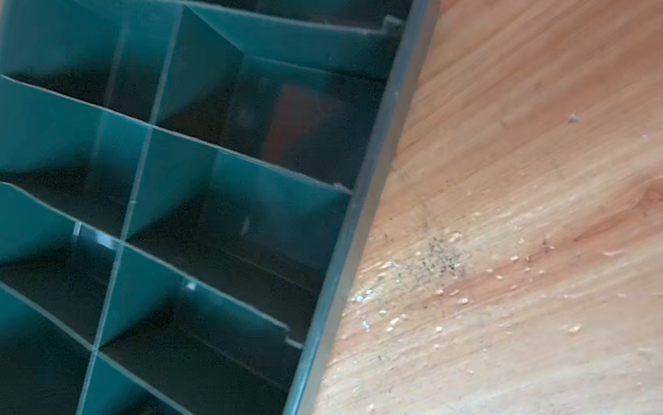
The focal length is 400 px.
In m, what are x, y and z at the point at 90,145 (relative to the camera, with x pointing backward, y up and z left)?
(-0.277, 0.044, 0.184)

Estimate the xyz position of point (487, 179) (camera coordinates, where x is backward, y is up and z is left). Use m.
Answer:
(-0.214, 0.013, -0.075)

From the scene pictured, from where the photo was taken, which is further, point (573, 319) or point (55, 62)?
point (55, 62)

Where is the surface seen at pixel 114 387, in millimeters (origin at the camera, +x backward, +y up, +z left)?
(-213, -99, 128)

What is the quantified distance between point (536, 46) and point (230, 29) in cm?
15.3

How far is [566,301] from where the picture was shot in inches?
7.99

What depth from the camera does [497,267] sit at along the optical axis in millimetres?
211

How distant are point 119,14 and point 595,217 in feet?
0.938

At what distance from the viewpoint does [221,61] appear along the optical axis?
23.4 centimetres

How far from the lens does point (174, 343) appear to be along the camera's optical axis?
0.776ft

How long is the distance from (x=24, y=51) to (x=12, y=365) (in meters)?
0.195

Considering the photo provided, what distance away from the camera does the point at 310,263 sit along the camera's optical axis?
235 millimetres

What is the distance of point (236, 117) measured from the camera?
0.254 meters

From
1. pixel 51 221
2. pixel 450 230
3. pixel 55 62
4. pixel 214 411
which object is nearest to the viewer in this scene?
pixel 214 411

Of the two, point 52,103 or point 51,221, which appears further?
point 51,221

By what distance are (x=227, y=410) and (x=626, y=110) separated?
228 millimetres

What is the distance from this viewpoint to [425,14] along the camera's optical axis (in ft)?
0.475

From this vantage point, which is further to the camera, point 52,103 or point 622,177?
point 52,103

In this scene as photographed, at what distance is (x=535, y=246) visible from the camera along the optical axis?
0.680 feet

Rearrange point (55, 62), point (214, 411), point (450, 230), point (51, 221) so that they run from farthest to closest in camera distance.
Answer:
point (51, 221) → point (55, 62) → point (450, 230) → point (214, 411)

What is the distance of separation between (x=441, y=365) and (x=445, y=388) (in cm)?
1.1

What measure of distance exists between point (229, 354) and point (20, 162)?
0.600 ft

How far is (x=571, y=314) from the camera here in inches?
7.96
